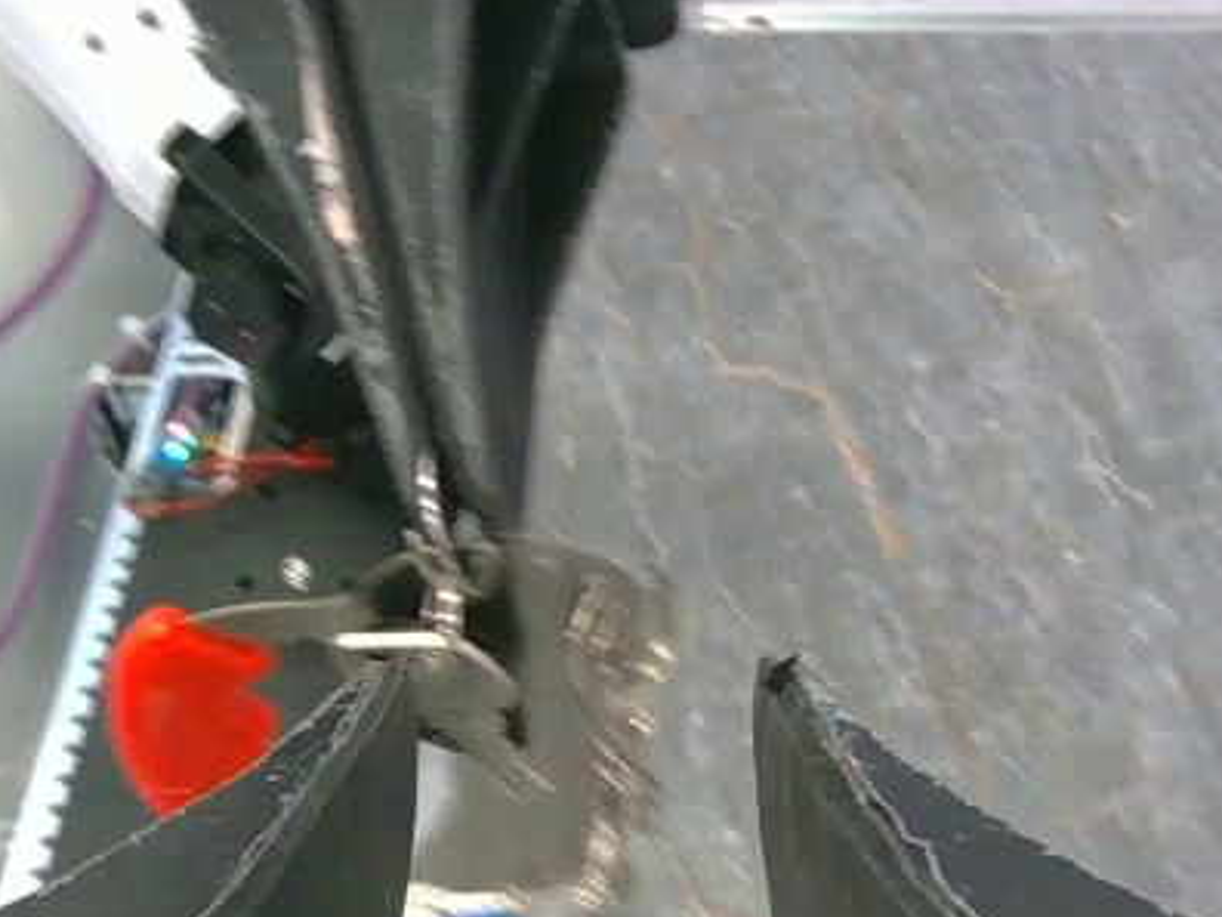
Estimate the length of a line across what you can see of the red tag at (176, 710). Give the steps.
Physical span: about 2.7 cm
Edges: (110, 714), (273, 705)
Span in the image = sqrt((273 - 110)^2 + (714 - 705)^2) = 163 px
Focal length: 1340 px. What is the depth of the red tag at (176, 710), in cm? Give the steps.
Distance from the camera = focal length * physical span / span in the image = 1340 * 2.7 / 163 = 22.2 cm
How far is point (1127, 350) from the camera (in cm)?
52.8
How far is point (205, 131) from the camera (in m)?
0.40
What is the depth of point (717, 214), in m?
0.58
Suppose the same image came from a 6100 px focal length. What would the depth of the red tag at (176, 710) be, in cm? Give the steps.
Distance from the camera = focal length * physical span / span in the image = 6100 * 2.7 / 163 = 101.0 cm
